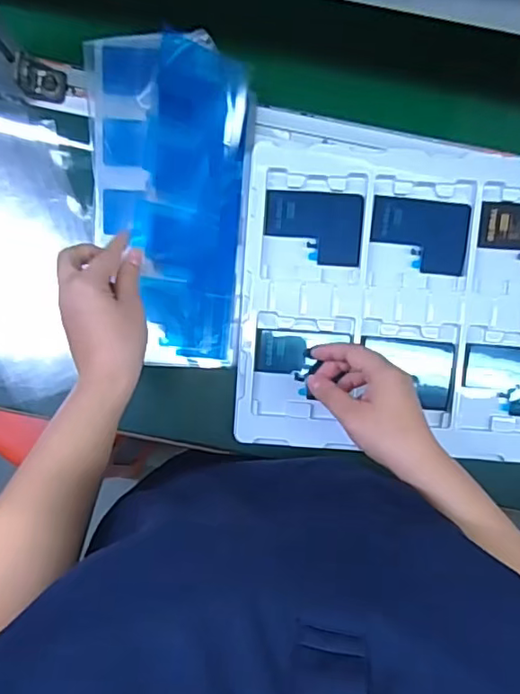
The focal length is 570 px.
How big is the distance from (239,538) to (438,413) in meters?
0.350

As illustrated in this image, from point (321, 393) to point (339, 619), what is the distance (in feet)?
0.901

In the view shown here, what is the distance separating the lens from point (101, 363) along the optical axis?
17.29 inches

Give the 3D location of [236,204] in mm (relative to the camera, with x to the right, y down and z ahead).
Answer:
(-22, -129, 569)

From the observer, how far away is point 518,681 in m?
0.201

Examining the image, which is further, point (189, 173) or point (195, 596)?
point (189, 173)

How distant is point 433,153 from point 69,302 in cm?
35.2

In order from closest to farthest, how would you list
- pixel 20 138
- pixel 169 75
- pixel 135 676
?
pixel 135 676
pixel 169 75
pixel 20 138

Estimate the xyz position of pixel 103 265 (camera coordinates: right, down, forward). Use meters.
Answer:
(-0.125, -0.061, 0.472)

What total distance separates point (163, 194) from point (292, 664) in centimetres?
43.5

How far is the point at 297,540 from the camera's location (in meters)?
0.265

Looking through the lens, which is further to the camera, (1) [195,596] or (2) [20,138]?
(2) [20,138]

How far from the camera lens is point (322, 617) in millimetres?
214

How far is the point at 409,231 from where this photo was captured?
564 mm

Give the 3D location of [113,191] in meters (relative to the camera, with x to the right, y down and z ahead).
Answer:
(-0.135, -0.138, 0.555)

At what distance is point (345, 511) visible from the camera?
0.316 metres

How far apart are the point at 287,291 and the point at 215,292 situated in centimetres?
7.0

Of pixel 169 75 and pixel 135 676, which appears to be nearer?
pixel 135 676

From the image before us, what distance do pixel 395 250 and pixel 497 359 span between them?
14.3 centimetres

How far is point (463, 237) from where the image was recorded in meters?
0.563

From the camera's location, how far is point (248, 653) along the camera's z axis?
0.196m

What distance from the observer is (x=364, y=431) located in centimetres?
44.7

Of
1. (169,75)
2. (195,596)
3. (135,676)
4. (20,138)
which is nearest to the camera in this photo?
(135,676)
